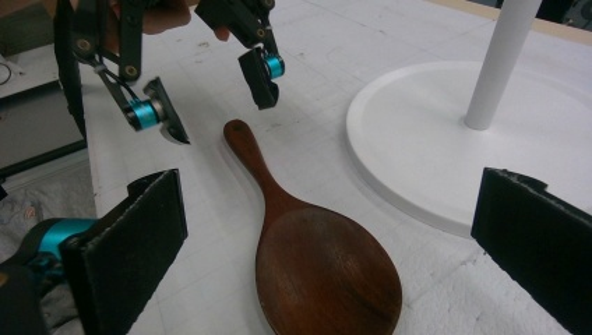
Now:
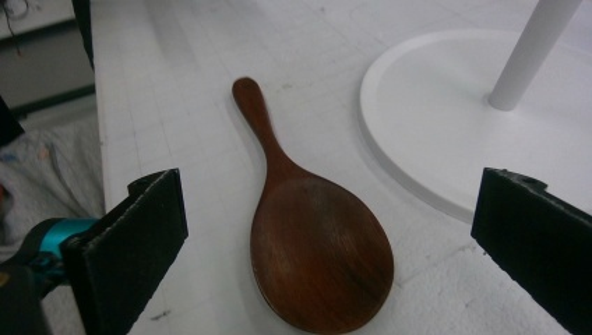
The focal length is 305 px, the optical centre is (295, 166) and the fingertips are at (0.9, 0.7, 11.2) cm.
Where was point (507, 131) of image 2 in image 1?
[485, 149]
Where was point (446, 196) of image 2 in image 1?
[440, 213]
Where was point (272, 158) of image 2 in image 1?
[269, 192]
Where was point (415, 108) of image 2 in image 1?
[399, 134]
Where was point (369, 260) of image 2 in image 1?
[376, 283]
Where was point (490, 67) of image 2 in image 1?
[461, 93]
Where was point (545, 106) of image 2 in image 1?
[515, 123]
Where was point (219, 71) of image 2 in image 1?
[209, 117]
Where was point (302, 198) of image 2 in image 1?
[302, 229]
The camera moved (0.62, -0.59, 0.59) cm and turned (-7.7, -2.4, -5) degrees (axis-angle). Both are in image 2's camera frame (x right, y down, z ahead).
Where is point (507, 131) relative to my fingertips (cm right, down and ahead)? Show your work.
Match in image 1: (485, 149)
Lens distortion: small
With the camera's turn undone = (485, 149) rotated by (7.7, 2.4, 5) degrees = (509, 124)
Shift in y = 124 - 131 = -7 px, too small to triangulate
Depth by eye ≈ 20.9 cm
Right of the camera ≈ 14.7 cm
Down from the camera ≈ -2.4 cm
Offset = (right, down, depth) - fingertips = (14.7, -2.4, 20.9) - (0.9, 0.7, 11.2) = (13.8, -3.1, 9.7) cm
Between the fingers? no
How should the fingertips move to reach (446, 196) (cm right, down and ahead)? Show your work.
Match in image 1: (440, 213)
Lens distortion: small
With the camera's turn undone = (440, 213) rotated by (7.7, 2.4, 5) degrees = (451, 185)
Shift in y = 185 - 196 = -11 px
Pixels from centre = 185 - 166 = 19 px
Depth = (focal length · move down - pixels from centre · move ahead) / shift = (305 · (-0.59) - 19 · 0.59) / (-11) = (-179.95 - 11.21) / (-11) = -191.16 / (-11) = 17.4 cm
Right of the camera = (x - centre x) · depth / focal length = (446 - 295) · 17.4 / 305 = 8.6 cm
Down from the camera = (y - centre y) · depth / focal length = (196 - 166) · 17.4 / 305 = 1.7 cm
Offset = (right, down, depth) - fingertips = (8.6, 1.7, 17.4) - (0.9, 0.7, 11.2) = (7.7, 1.0, 6.2) cm
Between the fingers? no
